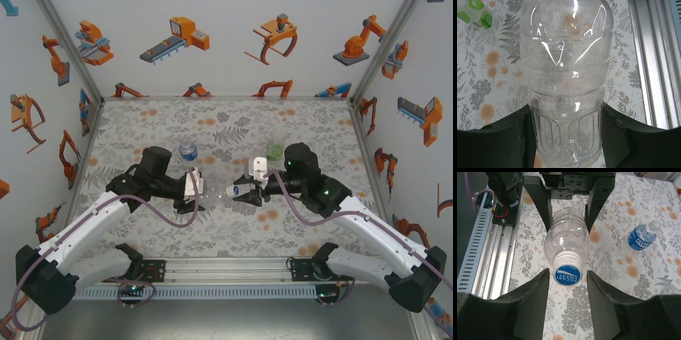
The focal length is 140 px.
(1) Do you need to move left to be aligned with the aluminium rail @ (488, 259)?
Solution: yes
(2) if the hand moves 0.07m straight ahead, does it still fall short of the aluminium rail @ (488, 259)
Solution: yes
